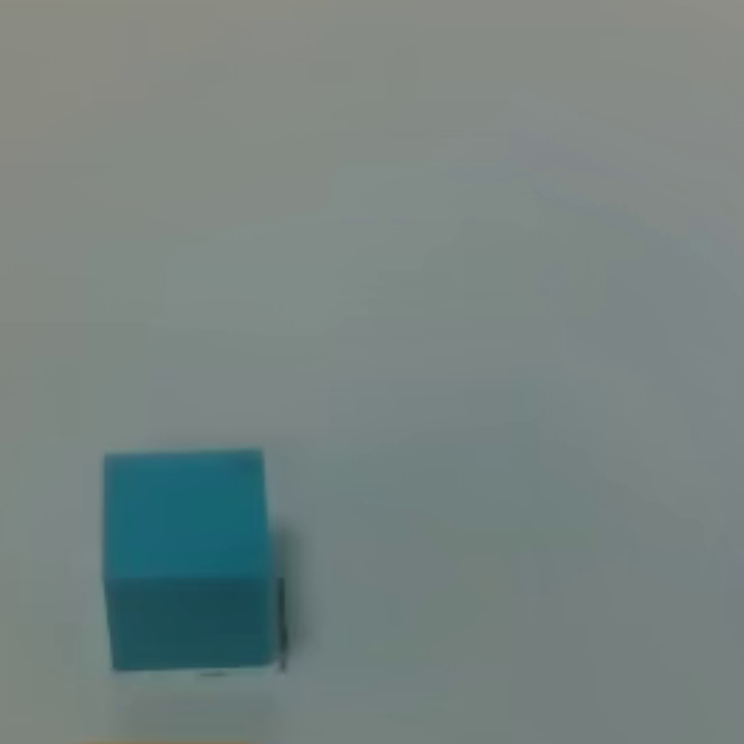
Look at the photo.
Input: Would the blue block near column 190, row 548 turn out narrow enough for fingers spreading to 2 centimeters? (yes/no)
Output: No.
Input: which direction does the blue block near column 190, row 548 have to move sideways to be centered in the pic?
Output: Right.
